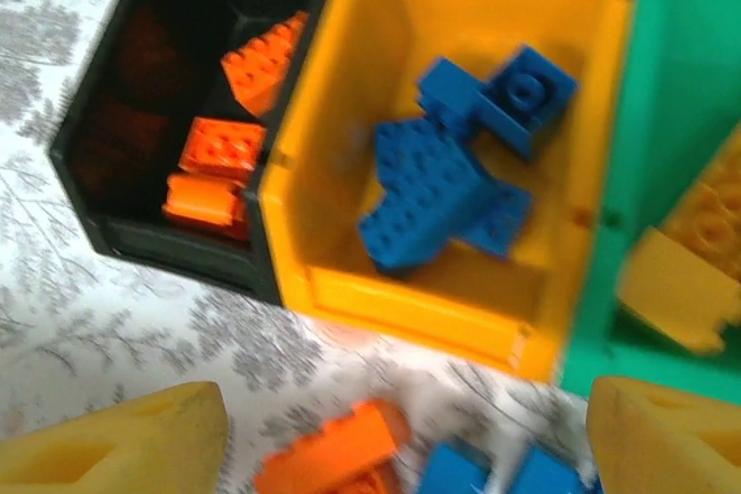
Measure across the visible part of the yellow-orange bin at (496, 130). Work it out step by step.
True size: about 12.1 cm
Edge pixels: (297, 89), (607, 154)
Apparent size = sqrt((607 - 297)^2 + (154 - 89)^2) = 317 px
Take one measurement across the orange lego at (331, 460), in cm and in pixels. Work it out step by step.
True size: about 2.3 cm
Edge pixels: (314, 434), (345, 482)
Apparent size = sqrt((345 - 314)^2 + (482 - 434)^2) = 57 px
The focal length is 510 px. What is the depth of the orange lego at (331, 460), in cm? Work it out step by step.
Depth = focal length * true size / apparent size = 510 * 2.3 / 57 = 20.6 cm
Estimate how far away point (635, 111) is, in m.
0.17
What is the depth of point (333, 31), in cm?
21.3
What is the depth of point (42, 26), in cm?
38.5
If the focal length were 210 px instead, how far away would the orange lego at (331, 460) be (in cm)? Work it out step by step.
Depth = focal length * true size / apparent size = 210 * 2.3 / 57 = 8.5 cm
